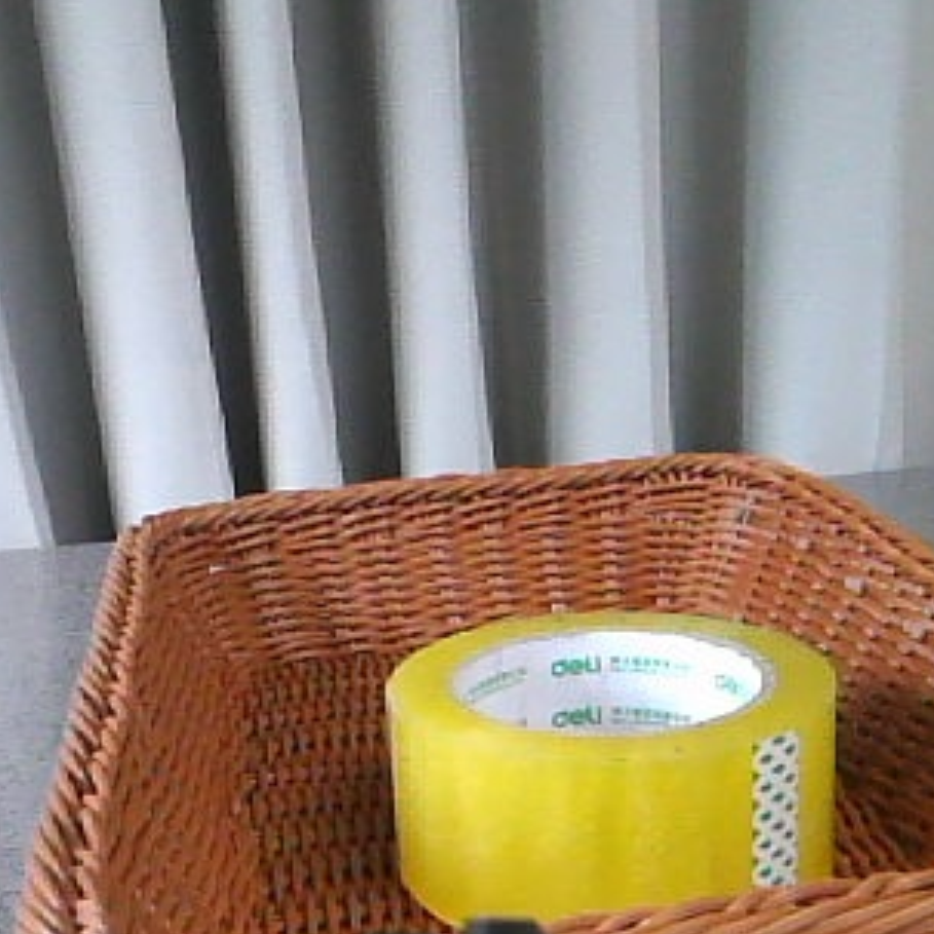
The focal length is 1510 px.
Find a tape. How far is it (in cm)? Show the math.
Pixel: (590, 759)
Opposite edges: (395, 781), (835, 744)
Size in the image = sqrt((835 - 395)^2 + (781 - 744)^2) = 442 px
Actual size ≈ 10.3 cm
Depth = focal length * actual size / size in the image = 1510 * 10.3 / 442 = 35.2 cm
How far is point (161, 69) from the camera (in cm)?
70.3
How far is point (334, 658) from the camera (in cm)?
54.1
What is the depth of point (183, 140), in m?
0.72
